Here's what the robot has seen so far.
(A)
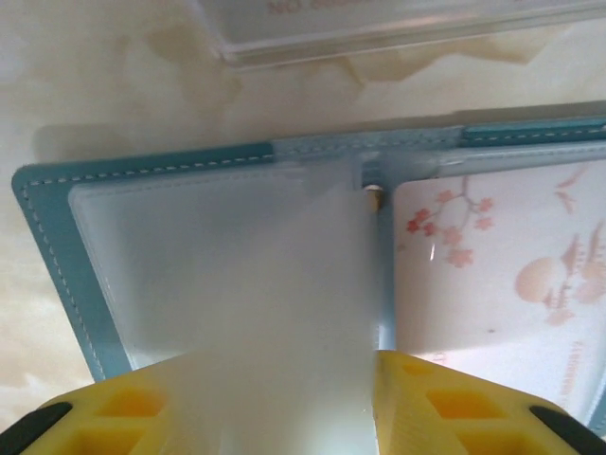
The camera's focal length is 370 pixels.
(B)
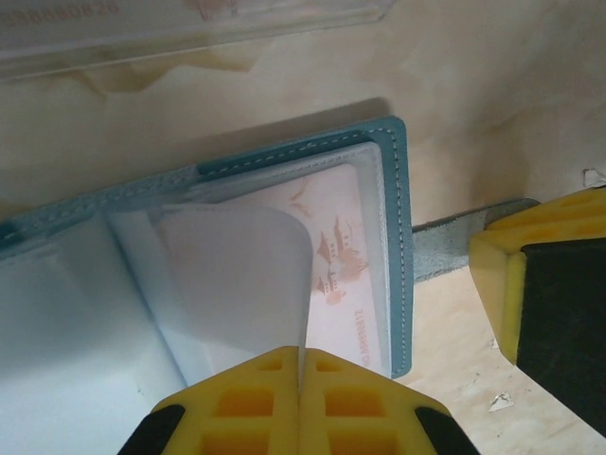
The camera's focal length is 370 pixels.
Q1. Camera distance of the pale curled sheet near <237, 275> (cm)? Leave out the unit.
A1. 11.1

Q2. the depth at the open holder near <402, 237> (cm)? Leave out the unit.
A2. 12.5

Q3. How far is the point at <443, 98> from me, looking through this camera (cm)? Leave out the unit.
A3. 11.1

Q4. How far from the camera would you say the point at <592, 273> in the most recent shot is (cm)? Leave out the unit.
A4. 8.0

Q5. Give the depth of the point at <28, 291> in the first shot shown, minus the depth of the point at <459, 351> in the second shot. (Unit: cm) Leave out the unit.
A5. -5.3

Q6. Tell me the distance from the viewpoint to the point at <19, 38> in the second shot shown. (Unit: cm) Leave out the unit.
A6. 7.8

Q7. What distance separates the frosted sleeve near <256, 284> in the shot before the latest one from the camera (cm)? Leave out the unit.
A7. 10.0

